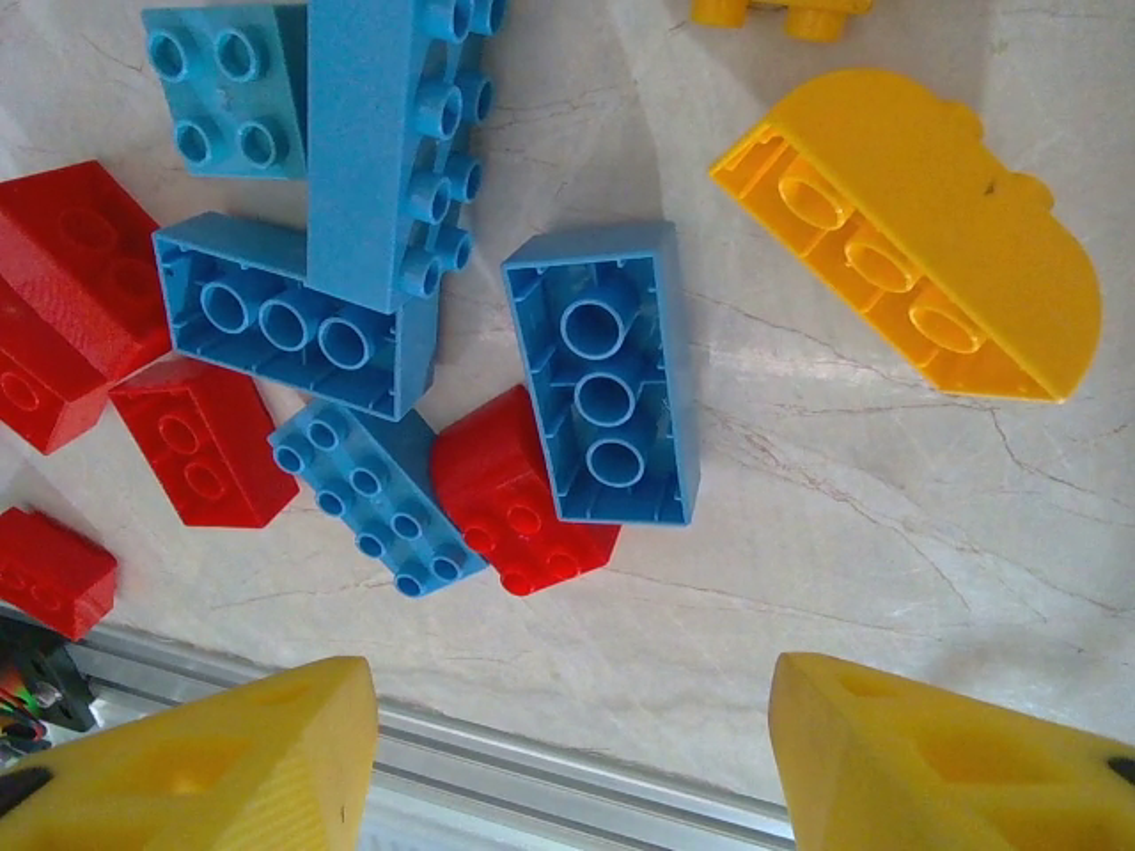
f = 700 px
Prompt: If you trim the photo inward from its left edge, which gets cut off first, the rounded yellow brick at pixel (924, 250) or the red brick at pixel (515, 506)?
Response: The red brick

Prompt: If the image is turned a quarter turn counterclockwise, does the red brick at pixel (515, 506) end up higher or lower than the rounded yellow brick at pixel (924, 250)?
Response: Lower

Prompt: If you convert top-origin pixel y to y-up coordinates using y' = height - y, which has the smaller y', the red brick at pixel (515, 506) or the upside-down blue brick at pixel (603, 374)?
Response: The red brick

